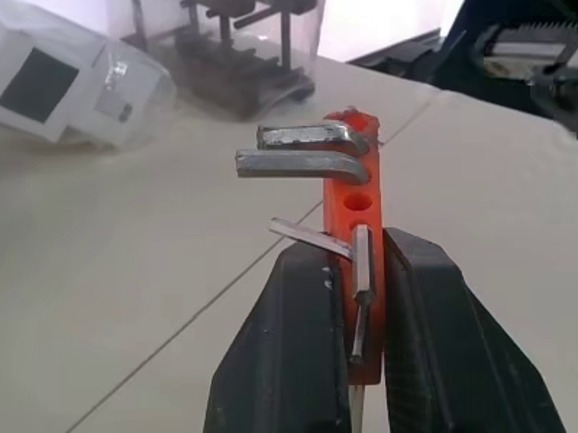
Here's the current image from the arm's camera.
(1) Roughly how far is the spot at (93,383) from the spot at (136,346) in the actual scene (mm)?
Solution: 29 millimeters
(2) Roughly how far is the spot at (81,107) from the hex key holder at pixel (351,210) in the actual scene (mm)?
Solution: 401 millimeters
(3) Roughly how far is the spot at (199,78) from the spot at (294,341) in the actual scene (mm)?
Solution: 504 millimeters
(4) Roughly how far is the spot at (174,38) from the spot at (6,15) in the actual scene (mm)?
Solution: 163 millimeters
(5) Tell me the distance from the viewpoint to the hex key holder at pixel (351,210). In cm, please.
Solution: 9.1 centimeters
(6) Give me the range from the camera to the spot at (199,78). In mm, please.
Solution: 541 millimeters
